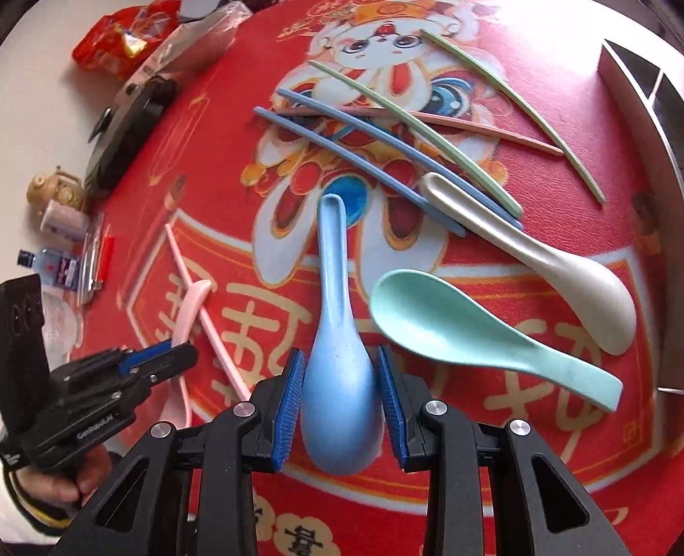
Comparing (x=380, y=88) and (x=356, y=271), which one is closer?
(x=356, y=271)

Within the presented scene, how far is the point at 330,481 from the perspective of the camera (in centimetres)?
13.0

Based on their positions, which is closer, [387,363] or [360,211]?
[387,363]

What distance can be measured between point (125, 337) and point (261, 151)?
0.806 feet

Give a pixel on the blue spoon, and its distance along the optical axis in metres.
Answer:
(339, 383), 0.108 metres

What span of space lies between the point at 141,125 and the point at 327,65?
0.35m

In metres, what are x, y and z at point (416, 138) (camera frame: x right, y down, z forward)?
(0.048, -0.091, 0.161)

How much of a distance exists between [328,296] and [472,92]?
0.18m

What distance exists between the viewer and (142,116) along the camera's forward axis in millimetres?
329

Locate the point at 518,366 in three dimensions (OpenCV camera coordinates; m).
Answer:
(0.078, 0.038, 0.102)

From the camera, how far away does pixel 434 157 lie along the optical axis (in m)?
0.15

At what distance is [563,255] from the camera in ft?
0.34

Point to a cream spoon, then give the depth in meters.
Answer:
[547,270], 0.108 meters

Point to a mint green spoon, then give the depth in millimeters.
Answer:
(470, 338), 114 millimeters

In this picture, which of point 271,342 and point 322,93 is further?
point 322,93

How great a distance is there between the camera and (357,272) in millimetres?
155

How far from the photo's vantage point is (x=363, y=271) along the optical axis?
15.3cm

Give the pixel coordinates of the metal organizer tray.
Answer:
(678, 225)

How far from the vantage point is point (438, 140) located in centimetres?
14.7

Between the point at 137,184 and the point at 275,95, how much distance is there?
0.821ft

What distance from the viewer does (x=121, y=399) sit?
0.11 meters
